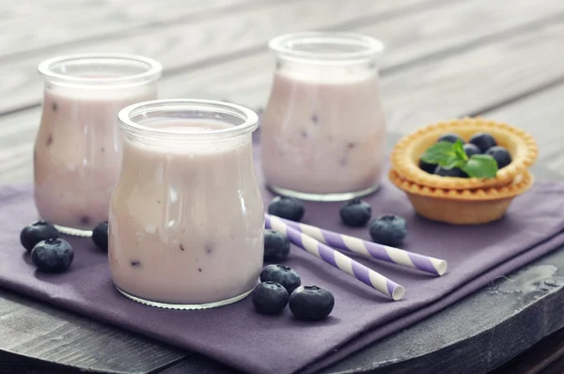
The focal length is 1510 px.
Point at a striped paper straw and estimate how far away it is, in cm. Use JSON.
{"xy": [372, 249], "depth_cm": 66.0}
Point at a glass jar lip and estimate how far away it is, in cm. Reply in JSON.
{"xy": [189, 106], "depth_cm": 63.7}
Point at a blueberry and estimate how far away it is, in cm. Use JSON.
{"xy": [311, 303], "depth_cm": 59.3}
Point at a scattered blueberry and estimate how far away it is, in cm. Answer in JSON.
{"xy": [281, 276], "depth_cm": 62.2}
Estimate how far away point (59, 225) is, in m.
0.68
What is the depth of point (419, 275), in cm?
64.6
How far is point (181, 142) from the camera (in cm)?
59.6
